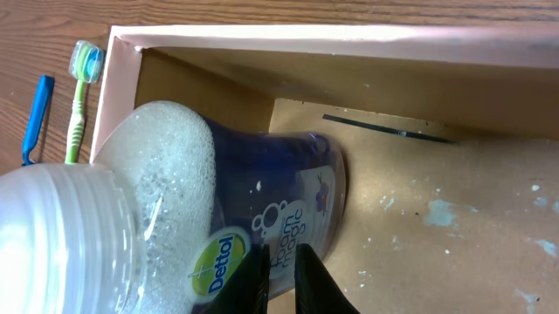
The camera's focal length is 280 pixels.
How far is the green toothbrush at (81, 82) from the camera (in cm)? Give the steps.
Actual span ≈ 9.9 cm
Edges: (67, 139), (91, 44)
Span in the image = √((91 - 67)² + (139 - 44)²) = 98 px
Depth = focal length · actual span / span in the image = 280 · 9.9 / 98 = 28.3 cm
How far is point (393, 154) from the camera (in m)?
0.142
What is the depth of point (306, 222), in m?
0.126
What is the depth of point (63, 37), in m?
0.321
